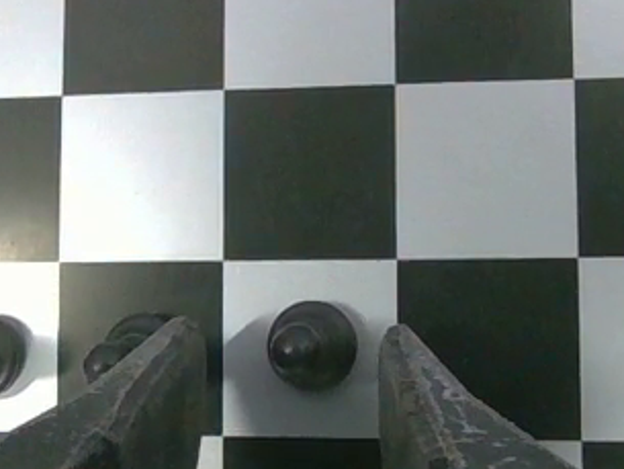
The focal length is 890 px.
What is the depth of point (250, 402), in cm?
15.9
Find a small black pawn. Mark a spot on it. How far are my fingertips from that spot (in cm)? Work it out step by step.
Where the fingertips would meet: pixel (288, 343), depth: about 14.9 cm
Small black pawn: pixel (312, 336), depth: about 15.3 cm
Forward = object depth - fingertip depth = 15.3 - 14.9 = 0.4 cm
Right of the fingertips: about 0.4 cm
Down from the fingertips: about -0.1 cm
Distance = sqrt(forward^2 + right^2 + down^2) = sqrt(0.4^2 + 0.4^2 + (-0.1)^2) = 0.6 cm
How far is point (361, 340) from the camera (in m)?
0.16
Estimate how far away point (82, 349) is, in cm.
16.4
